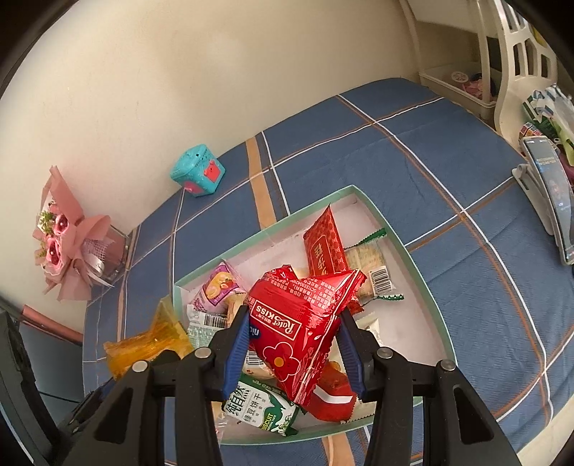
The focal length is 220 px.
which one is more distant the green biscuit pack at column 262, row 409 or the red Ruler Kiss pack at column 305, row 323
Answer:
green biscuit pack
Does the camera see the spot at pixel column 324, row 394 at a greater distance than the spot at pixel column 112, row 227?
Answer:
no
In this picture, how far from the camera is the spot at pixel column 130, row 358 (millimeters)? Leave out the unit.
Answer:
122
